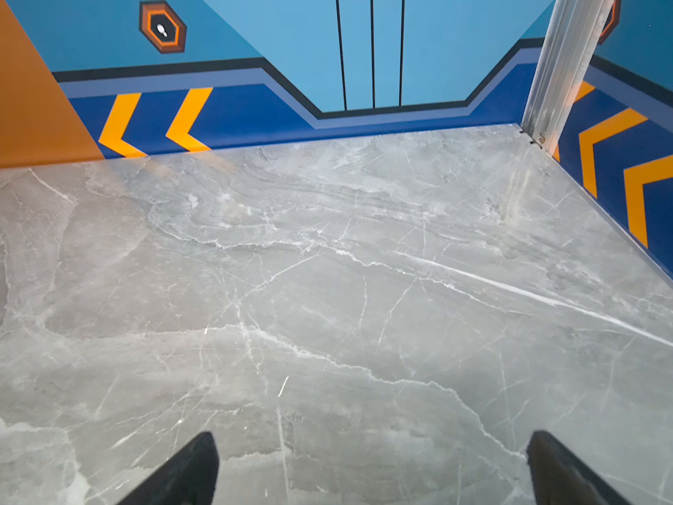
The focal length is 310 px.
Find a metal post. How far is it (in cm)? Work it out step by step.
Position in the image: (562, 65)
Edge pixels: (539, 58), (583, 76)
Size in the image = sqrt((583 - 539)^2 + (76 - 58)^2) = 48 px
Actual size ≈ 5.7 cm
Depth = focal length * actual size / size in the image = 310 * 5.7 / 48 = 36.8 cm
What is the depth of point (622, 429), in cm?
16.8
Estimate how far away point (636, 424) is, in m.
0.17
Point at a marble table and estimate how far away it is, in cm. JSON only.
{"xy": [322, 287], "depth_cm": 23.8}
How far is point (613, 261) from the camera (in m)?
0.25
